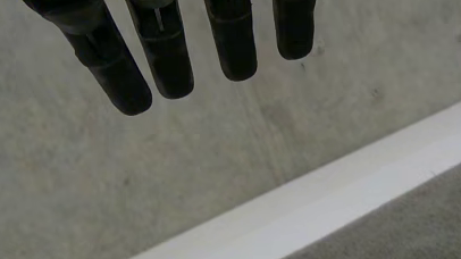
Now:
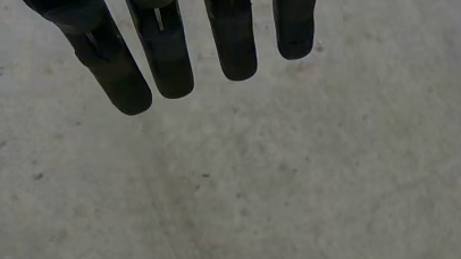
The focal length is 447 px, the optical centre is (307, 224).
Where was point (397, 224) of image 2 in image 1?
out of view
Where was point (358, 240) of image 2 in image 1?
out of view
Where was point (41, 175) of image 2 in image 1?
out of view
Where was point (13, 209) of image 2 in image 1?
out of view
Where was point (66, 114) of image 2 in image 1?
out of view
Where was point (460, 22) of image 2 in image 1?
out of view
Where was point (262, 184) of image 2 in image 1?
out of view
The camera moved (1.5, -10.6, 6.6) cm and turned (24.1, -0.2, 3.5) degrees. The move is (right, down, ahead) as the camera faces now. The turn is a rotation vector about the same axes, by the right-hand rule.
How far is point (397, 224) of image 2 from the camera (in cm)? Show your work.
Same point in image 1: out of view, so can't triangulate
Estimated depth ≈ 79.0 cm
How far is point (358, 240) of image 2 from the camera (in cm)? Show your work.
Same point in image 1: out of view, so can't triangulate
Estimated depth ≈ 75.0 cm
